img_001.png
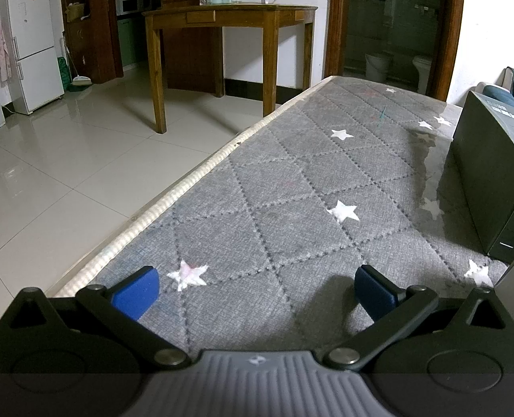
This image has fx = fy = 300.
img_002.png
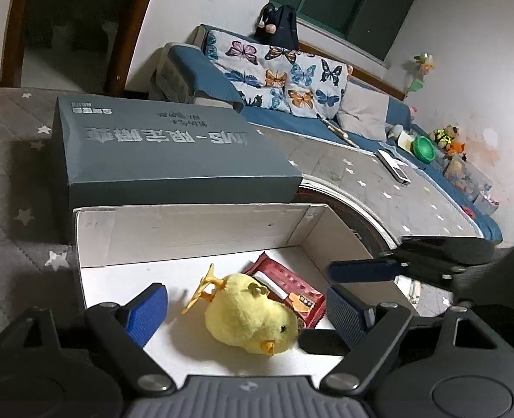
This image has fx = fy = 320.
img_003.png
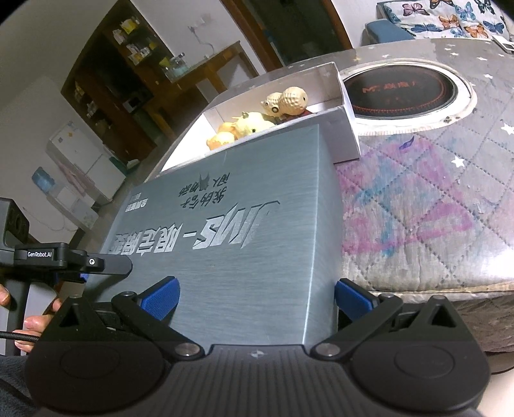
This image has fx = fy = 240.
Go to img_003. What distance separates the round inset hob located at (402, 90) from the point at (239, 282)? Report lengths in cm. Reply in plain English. ~39.0 cm
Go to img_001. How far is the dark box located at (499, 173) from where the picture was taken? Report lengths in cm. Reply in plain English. 16.1 cm.
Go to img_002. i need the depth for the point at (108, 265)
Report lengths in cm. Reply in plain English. About 26.1 cm.
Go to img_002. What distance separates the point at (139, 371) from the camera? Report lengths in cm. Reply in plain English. Approximately 6.1 cm.
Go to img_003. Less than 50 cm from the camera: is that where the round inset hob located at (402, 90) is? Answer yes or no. yes
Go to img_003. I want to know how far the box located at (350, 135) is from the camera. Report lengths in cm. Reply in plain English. Approximately 22.6 cm.
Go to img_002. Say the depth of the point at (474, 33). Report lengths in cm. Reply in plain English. 241.2 cm from the camera.
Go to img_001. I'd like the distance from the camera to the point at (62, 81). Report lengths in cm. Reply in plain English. Around 259.9 cm.
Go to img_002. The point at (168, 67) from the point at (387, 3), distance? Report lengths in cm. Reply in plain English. Around 284.1 cm.
